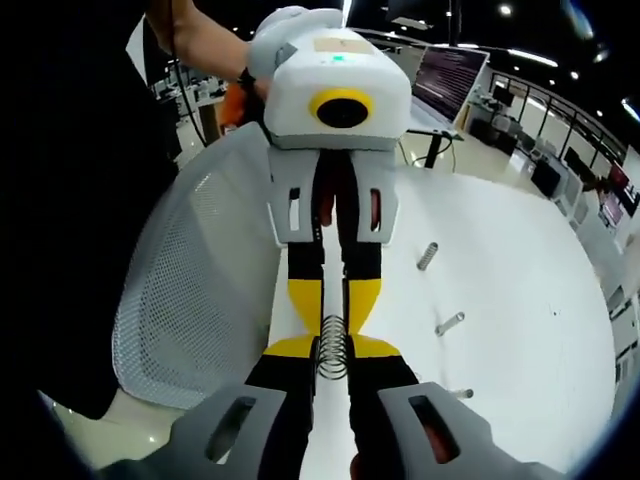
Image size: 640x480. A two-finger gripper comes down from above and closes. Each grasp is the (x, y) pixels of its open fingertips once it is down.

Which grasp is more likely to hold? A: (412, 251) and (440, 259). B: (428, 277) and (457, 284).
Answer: A

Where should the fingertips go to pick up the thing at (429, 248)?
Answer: [[417, 248], [437, 267]]

